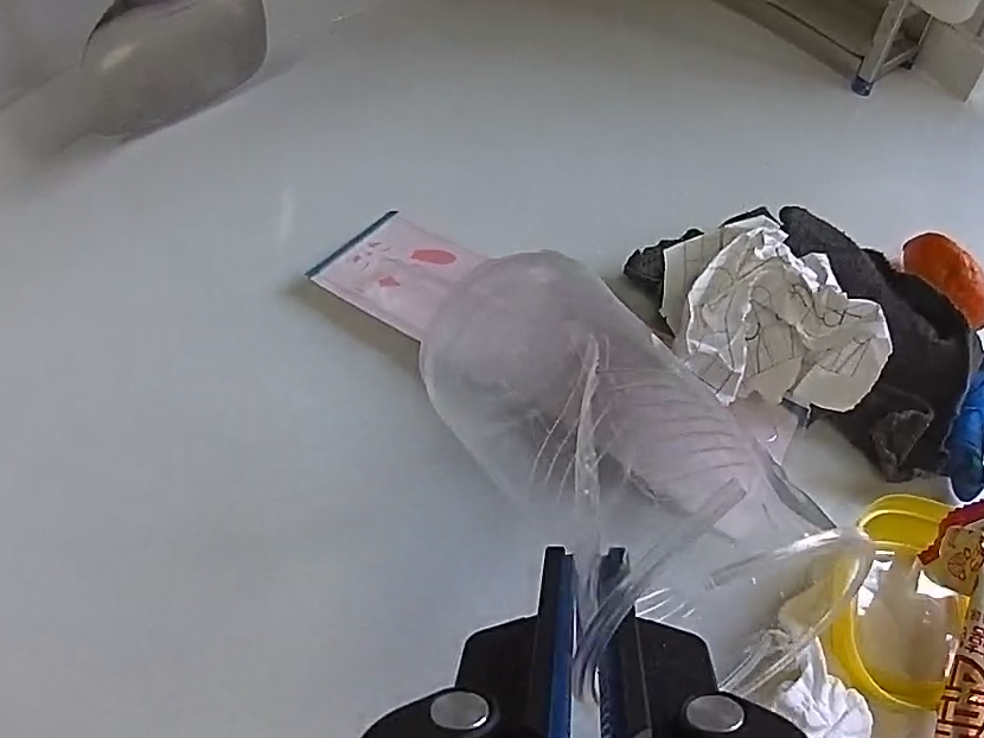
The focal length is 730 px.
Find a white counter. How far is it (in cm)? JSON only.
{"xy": [112, 542], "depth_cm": 20.4}
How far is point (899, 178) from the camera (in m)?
0.360
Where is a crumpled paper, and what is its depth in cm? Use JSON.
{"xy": [781, 317], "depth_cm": 21.0}
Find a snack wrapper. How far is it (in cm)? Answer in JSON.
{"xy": [983, 649], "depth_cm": 18.2}
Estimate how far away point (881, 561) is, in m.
0.230
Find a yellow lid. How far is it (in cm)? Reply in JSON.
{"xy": [882, 625], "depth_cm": 21.6}
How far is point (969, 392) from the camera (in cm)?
24.8
